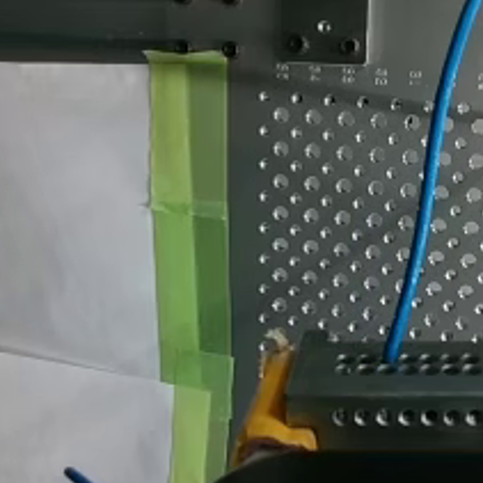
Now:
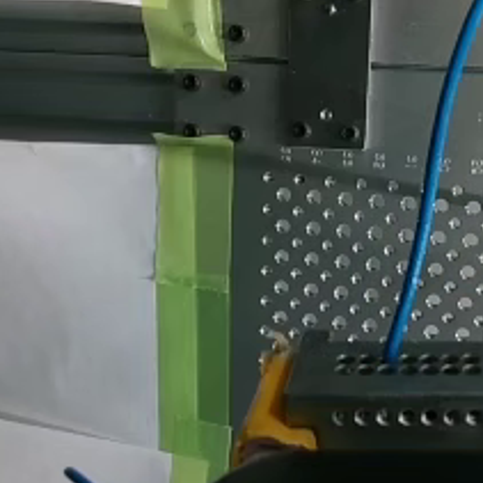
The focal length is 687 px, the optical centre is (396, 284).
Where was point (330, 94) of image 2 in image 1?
[329, 5]
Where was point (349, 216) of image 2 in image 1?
[350, 137]
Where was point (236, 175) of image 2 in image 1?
[231, 94]
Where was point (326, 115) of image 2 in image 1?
[324, 27]
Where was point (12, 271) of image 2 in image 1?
[4, 199]
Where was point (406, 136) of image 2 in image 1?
[409, 49]
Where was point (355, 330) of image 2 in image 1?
[358, 258]
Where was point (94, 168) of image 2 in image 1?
[84, 89]
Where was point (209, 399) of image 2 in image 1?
[209, 329]
